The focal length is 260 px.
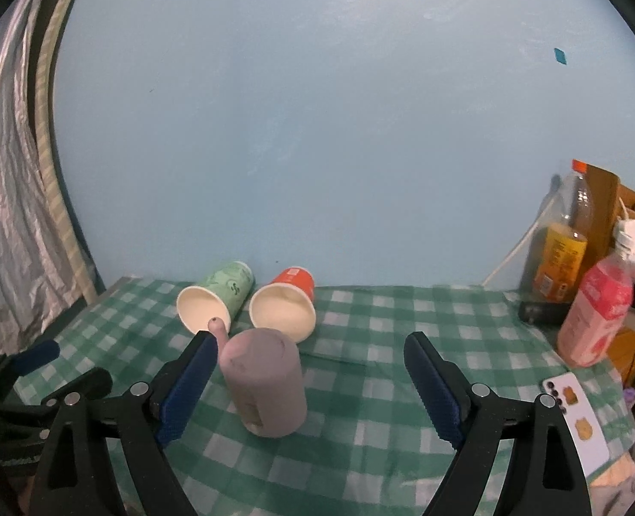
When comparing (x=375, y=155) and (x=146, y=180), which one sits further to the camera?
(x=146, y=180)

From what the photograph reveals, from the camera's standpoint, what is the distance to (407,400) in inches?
9.89

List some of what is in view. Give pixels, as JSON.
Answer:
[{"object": "white phone", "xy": [579, 420]}]

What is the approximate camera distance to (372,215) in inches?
15.92

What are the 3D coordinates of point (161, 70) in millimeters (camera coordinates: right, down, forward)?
(-277, -340, 323)

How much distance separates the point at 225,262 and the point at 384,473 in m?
0.426

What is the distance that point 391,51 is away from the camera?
0.933ft

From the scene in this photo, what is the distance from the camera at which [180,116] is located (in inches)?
14.29

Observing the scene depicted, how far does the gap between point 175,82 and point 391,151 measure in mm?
384

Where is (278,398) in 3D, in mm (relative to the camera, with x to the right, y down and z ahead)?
(-31, 114, 192)

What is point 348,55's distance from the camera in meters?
0.298

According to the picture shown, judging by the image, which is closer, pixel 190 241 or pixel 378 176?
pixel 378 176

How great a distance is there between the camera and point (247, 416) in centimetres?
20.3

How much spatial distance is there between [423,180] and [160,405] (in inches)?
15.99

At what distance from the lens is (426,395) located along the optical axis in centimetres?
8.3

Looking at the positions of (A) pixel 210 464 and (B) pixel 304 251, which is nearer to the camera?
(A) pixel 210 464

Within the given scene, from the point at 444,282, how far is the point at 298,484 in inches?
15.54

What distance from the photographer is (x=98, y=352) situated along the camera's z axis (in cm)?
29.7
